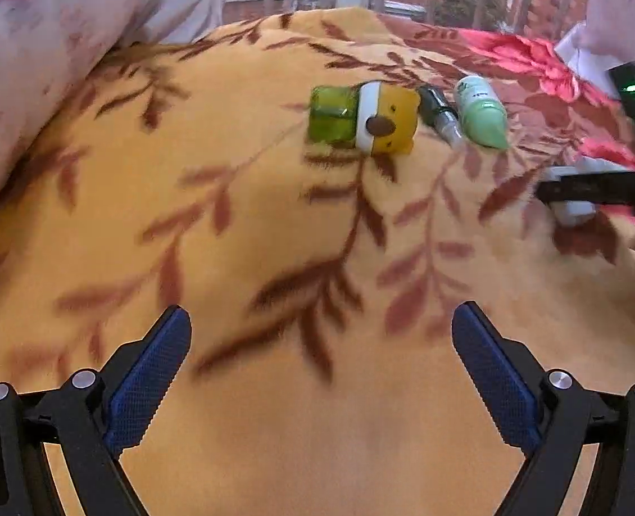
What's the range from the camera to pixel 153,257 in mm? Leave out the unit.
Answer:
199
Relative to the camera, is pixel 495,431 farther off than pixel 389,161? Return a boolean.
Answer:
False
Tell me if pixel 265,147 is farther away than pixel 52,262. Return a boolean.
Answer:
True
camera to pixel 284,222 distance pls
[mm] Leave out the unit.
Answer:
222
